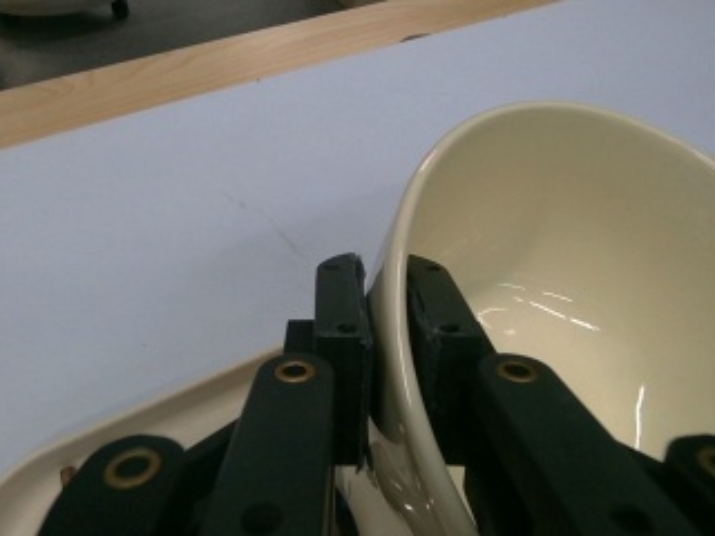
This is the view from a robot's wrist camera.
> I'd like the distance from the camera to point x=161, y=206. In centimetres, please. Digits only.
22.6
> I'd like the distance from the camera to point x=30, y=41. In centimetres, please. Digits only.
132.5
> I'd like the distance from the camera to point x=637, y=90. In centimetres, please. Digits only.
31.7
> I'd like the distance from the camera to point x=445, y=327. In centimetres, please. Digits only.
8.0
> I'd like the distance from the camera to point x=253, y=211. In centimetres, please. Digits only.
22.9
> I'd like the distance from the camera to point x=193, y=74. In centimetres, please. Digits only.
32.8
